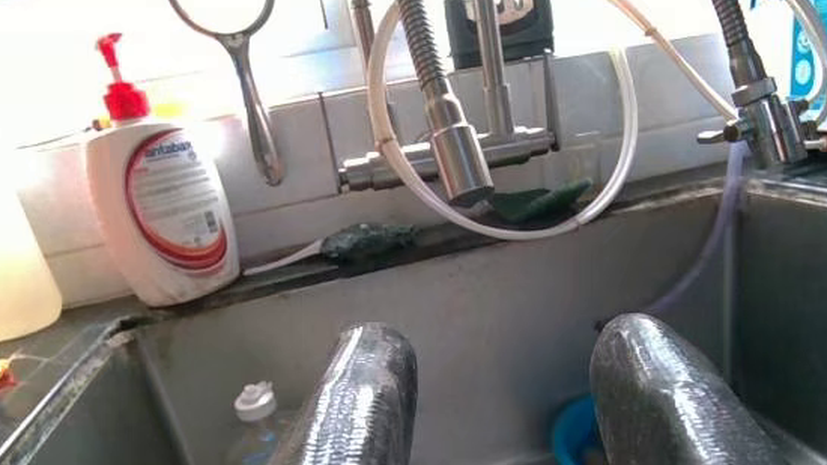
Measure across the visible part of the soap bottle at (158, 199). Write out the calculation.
Actual size ≈ 18.8 cm
Opposite edges: (104, 36), (192, 299)
Apparent size = √((192 − 104)² + (299 − 36)²) = 277 px
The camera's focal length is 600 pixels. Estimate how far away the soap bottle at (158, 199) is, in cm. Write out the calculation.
Distance = focal length × actual size / apparent size = 600 × 18.8 / 277 = 40.7 cm
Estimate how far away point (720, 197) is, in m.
0.53
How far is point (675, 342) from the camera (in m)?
0.09
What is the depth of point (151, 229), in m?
0.43
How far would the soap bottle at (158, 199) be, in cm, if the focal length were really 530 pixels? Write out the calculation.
Distance = focal length × actual size / apparent size = 530 × 18.8 / 277 = 36.0 cm
